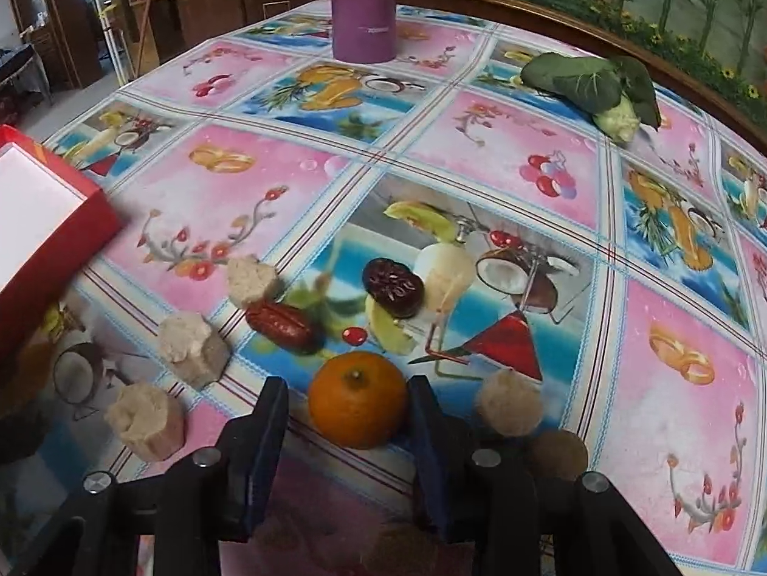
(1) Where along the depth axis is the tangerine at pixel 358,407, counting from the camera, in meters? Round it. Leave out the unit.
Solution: 0.10
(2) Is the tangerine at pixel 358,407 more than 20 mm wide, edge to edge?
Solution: yes
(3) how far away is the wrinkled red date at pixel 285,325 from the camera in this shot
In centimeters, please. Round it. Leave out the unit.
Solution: 13
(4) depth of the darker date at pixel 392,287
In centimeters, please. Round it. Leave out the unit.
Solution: 14
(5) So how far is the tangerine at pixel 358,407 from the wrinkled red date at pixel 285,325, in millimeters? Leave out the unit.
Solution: 46
